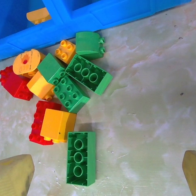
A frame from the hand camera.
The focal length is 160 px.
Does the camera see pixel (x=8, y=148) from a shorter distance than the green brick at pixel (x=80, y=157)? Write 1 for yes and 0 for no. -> 0
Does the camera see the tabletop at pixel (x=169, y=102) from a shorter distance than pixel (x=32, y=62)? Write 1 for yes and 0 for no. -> 1
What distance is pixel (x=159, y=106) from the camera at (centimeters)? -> Its depth is about 18.8 cm.
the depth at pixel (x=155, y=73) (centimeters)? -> It's 19.9 cm away.
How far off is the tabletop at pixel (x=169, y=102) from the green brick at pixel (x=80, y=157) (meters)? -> approx 0.130 m
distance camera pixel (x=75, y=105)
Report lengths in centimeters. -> Its depth is about 22.1 cm.
